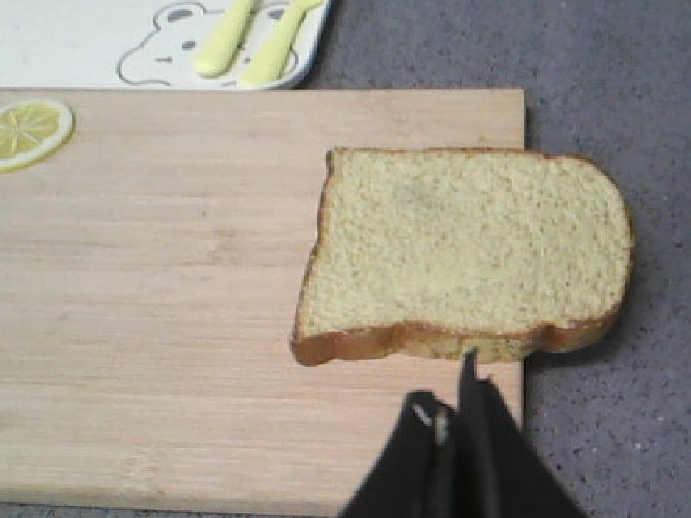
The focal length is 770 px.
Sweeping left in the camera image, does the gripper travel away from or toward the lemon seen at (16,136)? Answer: toward
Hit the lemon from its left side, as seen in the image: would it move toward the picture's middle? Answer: yes
